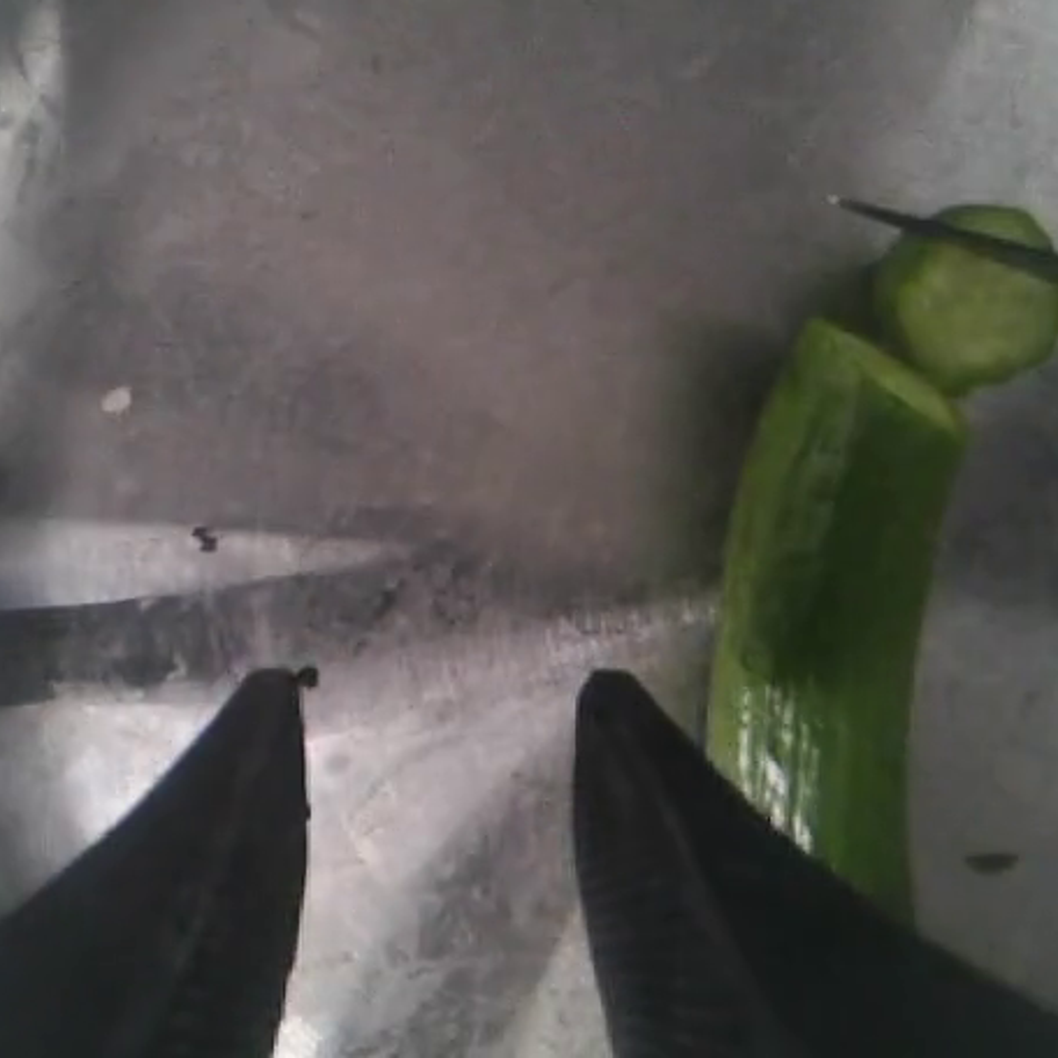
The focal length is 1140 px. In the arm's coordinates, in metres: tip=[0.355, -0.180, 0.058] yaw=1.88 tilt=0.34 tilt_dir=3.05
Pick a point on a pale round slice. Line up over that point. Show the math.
Pale round slice: at (968, 307)
Going straight down, the gripper lands at: (402, 667)
Error right in the picture ≈ 0.067 m
Error up in the picture ≈ 0.048 m
Picture right, in the arm's axes = (cos(yaw), sin(yaw)) = (cos(1.88), sin(1.88)) = (-0.304, 0.953)
Picture up, in the arm's axes = (-sin(yaw), cos(yaw)) = (-0.953, -0.304)
Move = error right * picture right + error up * picture up = 0.067 * (-0.304, 0.953) + 0.048 * (-0.953, -0.304) = (-0.066, 0.049) m
Goal = tip + move = (0.355, -0.180) + (-0.066, 0.049) = (0.289, -0.131) m
Distance to move = sqrt((-0.066)^2 + 0.049^2) = 0.082 m
Lined up already (within 0.02 m)? 0.082 >= 0.02, so no
